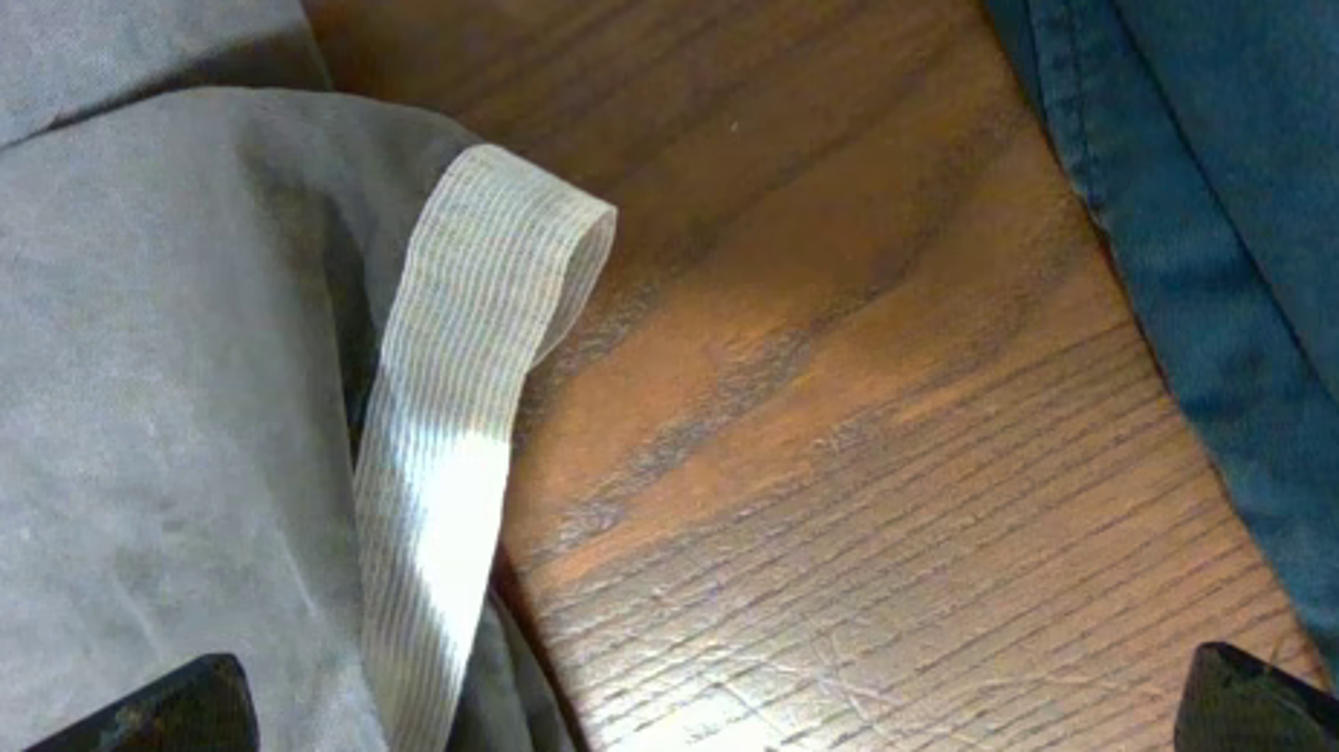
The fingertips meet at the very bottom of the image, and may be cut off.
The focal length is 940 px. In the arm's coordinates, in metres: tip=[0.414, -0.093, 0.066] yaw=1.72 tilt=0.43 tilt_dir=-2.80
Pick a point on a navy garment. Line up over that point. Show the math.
Navy garment: at (1325, 50)
Spot straight below the gripper: (747, 572)
Offset right in the picture: about 0.096 m
Offset up in the picture: about 0.091 m
Picture right, in the arm's axes = (cos(yaw), sin(yaw)) = (cos(1.72), sin(1.72)) = (-0.149, 0.989)
Picture up, in the arm's axes = (-sin(yaw), cos(yaw)) = (-0.989, -0.149)
Move = offset right * picture right + offset up * picture up = 0.096 * (-0.149, 0.989) + 0.091 * (-0.989, -0.149) = (-0.104, 0.081) m
Goal = tip + move = (0.414, -0.093) + (-0.104, 0.081) = (0.310, -0.012) m
Length of the move = sqrt((-0.104)^2 + 0.081^2) = 0.132 m
Already lined up (within 0.02 m)? 0.132 >= 0.02, so no
